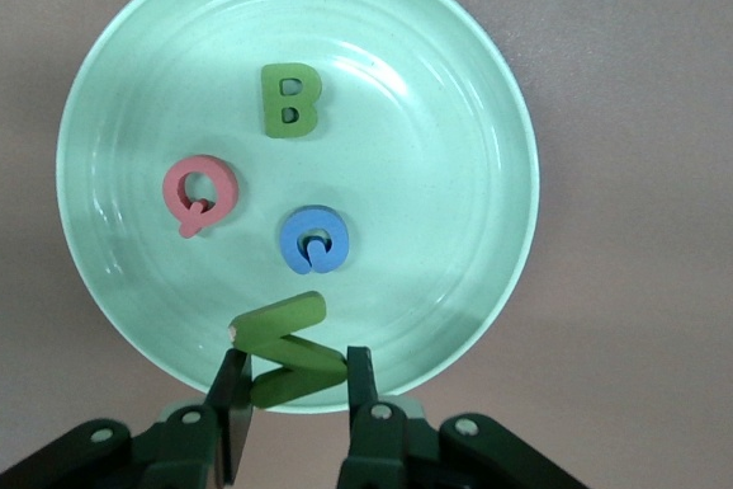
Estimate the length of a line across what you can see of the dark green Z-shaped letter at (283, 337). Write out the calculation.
Physical size ≈ 3.0 cm
Edge pixels: (272, 303), (303, 395)
Size in pixels = √((303 − 272)² + (395 − 303)²) = 97 px
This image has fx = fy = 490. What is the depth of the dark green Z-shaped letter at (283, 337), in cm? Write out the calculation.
Depth = focal length × physical size ÷ size in pixels = 490 × 3.0 ÷ 97 = 15.2 cm
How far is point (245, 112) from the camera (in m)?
0.216
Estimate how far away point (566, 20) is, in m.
0.202
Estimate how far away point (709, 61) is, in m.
0.202
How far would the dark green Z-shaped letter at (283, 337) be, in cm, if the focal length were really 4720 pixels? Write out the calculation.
Depth = focal length × physical size ÷ size in pixels = 4720 × 3.0 ÷ 97 = 146.0 cm
